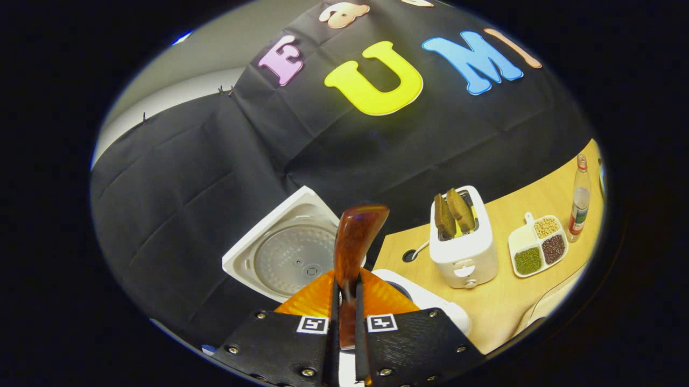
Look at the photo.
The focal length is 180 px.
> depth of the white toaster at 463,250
23.5 centimetres
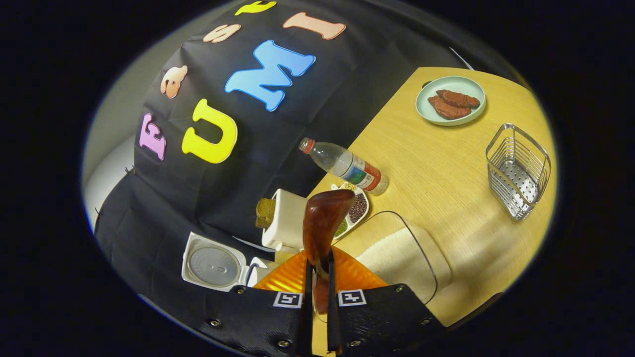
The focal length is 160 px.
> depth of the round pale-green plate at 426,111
30.3 centimetres
